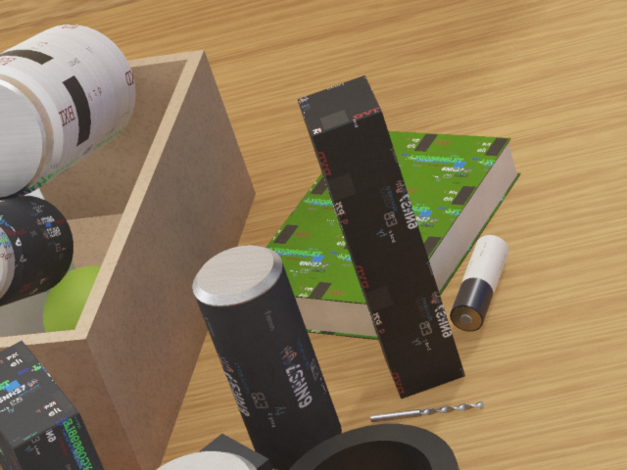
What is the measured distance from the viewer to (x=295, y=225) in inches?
62.49

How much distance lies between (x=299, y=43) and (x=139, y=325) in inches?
16.97

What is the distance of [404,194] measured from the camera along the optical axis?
4.542ft

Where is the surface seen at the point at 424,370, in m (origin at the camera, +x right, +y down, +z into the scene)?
(0.066, 0.081, 1.452)

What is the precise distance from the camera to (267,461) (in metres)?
1.381

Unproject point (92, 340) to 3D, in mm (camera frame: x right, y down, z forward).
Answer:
(-126, 60, 1398)

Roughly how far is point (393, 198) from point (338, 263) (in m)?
0.163

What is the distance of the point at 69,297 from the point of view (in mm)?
1529

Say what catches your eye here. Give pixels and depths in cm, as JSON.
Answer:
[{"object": "box", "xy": [382, 235], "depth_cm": 139.6}, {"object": "can", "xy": [265, 352], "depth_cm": 137.9}]

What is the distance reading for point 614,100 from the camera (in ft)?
5.433

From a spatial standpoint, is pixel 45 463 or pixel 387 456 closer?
pixel 45 463

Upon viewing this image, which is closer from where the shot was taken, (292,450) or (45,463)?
(45,463)

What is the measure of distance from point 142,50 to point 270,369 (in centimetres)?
56.7

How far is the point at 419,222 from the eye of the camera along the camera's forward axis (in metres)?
1.551

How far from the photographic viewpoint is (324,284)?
152.5cm

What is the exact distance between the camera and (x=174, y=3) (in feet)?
6.378

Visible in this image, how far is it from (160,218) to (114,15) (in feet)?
1.561

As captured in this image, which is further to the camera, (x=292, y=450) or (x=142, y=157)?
(x=142, y=157)
